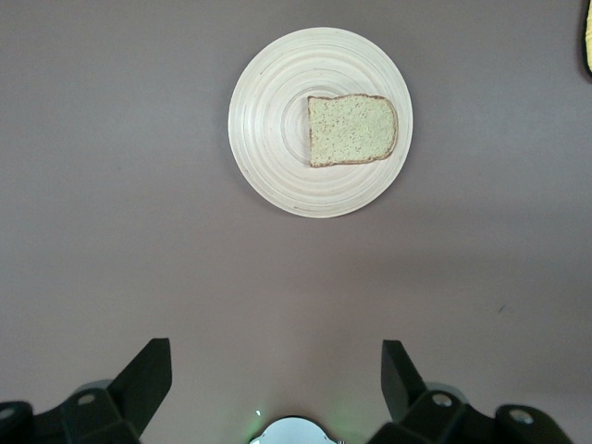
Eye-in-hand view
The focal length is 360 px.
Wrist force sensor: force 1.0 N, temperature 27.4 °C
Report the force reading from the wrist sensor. The wrist sensor reads a force of 1.0 N.
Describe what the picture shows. A slice of bread sits on a round whitish plate on a plain grey surface, with two black gripper fingers at the bottom and a yellow and black object partly visible at the right edge.
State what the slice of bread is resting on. The slice of bread is on a round white plate.
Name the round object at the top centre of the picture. A white ribbed plate
Compute the norm of the vector from the plate at x=269, y=119 to the point at x=350, y=41. In cm, please. Roughly is fine. Approximately 18 cm.
